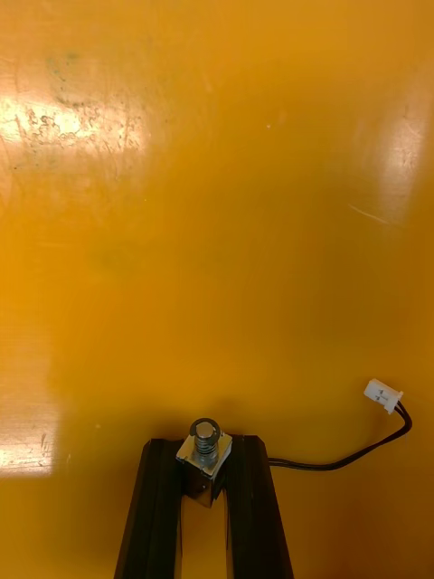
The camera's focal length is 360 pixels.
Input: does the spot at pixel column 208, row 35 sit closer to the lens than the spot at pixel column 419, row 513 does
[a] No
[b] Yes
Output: b
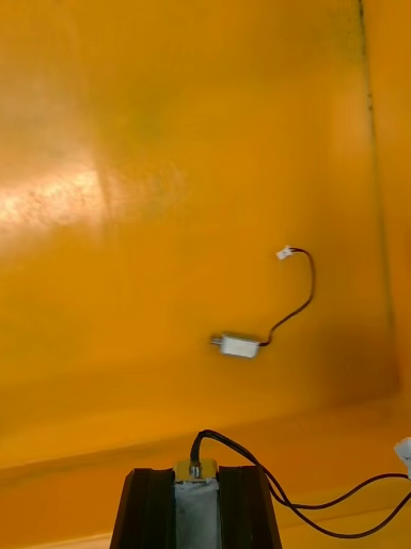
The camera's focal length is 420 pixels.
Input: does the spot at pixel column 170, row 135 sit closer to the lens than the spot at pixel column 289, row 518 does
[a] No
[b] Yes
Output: a
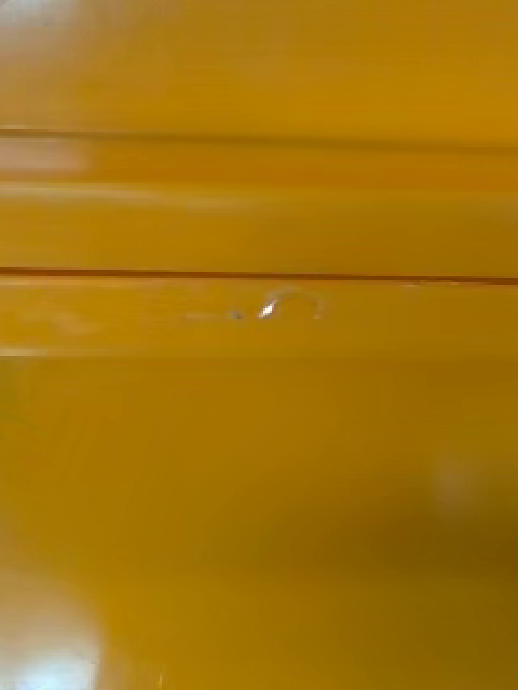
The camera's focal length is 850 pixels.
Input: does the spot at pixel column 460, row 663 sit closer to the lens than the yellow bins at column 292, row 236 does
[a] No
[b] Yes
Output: a
